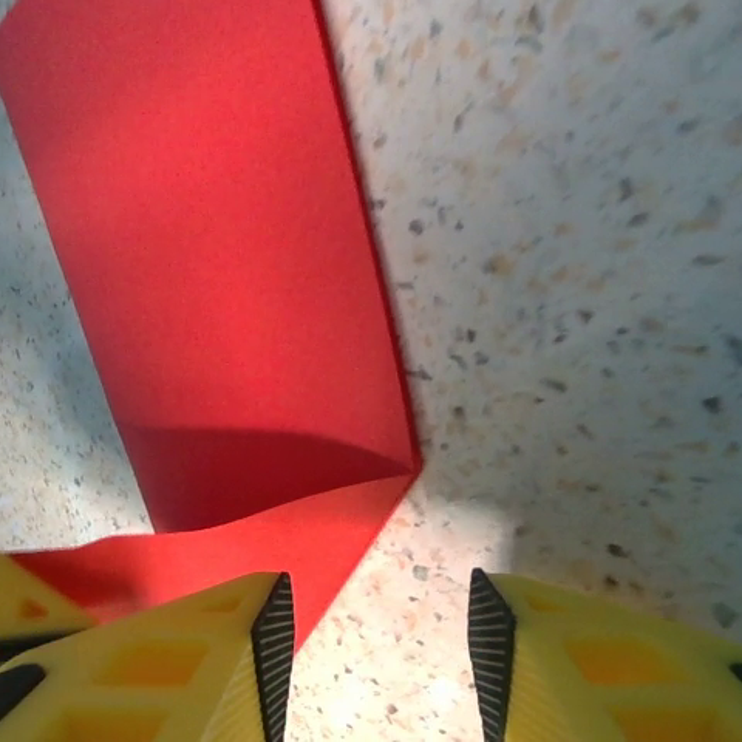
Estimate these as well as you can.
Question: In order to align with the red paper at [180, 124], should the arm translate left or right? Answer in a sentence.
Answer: In this image, the red paper sits on the gripper's left.

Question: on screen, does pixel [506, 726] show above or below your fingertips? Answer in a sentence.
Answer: In the picture, pixel [506, 726] is below the fingertips.

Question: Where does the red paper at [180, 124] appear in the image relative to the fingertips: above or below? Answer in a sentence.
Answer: The red paper at [180, 124] appears above the fingertips in the image.

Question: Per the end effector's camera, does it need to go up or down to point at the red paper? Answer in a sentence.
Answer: In the gripper's camera frame, the direction toward the red paper is up.

